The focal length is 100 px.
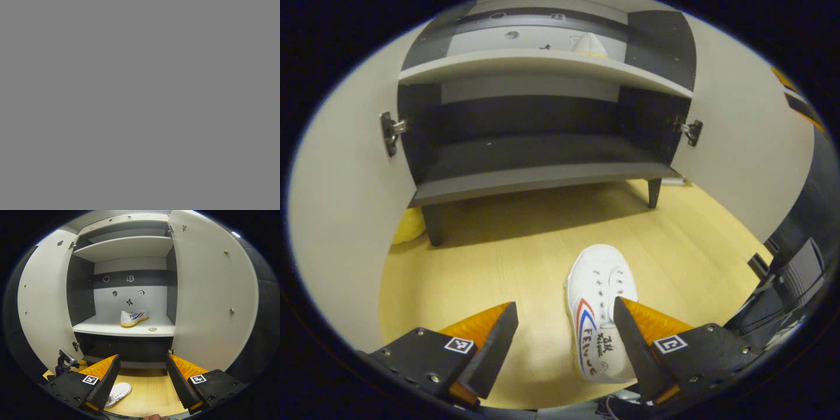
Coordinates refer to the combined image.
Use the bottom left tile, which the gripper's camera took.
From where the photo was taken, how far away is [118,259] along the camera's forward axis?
50.4 cm

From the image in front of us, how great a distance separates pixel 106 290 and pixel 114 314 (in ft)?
0.611

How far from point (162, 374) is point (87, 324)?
0.517 meters

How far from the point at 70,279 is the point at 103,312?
0.355m

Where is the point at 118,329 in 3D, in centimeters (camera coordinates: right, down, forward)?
(-8.8, 6.6, 37.1)

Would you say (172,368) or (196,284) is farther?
(196,284)

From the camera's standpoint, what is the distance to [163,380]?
14.41 inches

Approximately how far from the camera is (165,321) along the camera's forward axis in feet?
1.513

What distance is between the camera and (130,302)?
1.938 ft

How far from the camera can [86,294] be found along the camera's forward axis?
49.4cm

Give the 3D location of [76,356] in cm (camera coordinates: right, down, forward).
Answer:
(-31.8, 23.1, 33.4)

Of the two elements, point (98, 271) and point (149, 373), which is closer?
point (149, 373)

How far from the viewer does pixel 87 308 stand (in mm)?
514

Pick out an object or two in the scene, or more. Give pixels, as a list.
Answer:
- floor shoe (119, 393)

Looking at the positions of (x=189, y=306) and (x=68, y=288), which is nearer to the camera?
(x=189, y=306)

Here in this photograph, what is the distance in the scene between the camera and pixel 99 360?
38.8 centimetres

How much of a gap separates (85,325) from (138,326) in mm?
274

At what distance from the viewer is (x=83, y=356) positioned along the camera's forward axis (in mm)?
384
